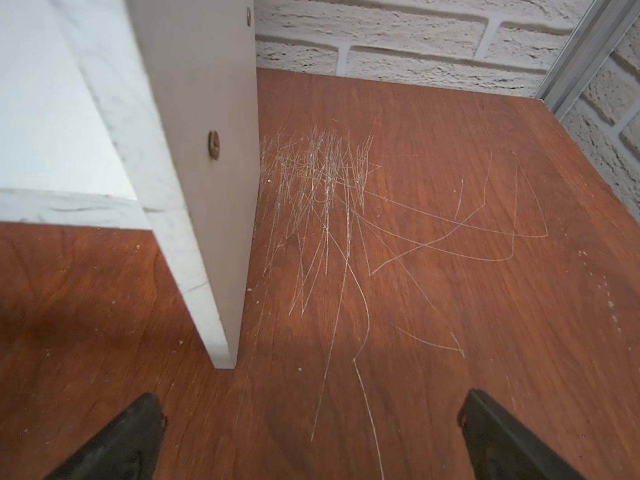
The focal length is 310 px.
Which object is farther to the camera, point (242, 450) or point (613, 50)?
point (613, 50)

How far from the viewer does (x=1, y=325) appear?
159 millimetres

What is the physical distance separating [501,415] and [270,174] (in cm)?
21.3

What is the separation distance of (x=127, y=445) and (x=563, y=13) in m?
0.527

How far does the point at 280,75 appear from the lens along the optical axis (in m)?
0.354

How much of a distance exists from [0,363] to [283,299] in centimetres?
14.3

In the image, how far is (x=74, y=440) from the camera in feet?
0.443

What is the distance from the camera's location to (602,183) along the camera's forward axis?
301 millimetres

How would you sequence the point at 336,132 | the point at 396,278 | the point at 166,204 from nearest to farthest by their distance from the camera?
1. the point at 166,204
2. the point at 396,278
3. the point at 336,132

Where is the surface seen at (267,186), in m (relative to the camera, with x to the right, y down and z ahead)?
(-0.043, -0.040, 0.243)

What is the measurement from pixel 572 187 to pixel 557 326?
159 millimetres

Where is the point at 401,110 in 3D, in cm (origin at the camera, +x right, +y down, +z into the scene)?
(8.9, -13.4, 33.7)

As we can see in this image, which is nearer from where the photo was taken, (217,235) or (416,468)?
(217,235)

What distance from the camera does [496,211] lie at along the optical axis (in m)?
0.258

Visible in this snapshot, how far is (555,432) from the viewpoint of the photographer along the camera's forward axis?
0.161m

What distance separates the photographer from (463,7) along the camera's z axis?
0.355 metres

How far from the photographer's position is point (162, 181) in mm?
63

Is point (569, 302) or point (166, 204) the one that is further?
point (569, 302)

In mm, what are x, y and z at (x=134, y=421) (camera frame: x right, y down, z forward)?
(-49, 45, 81)

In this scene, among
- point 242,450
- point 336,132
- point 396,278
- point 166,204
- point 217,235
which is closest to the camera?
point 166,204

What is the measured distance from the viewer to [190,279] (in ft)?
0.299

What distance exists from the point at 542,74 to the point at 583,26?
0.058 m

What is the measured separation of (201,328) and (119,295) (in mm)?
90
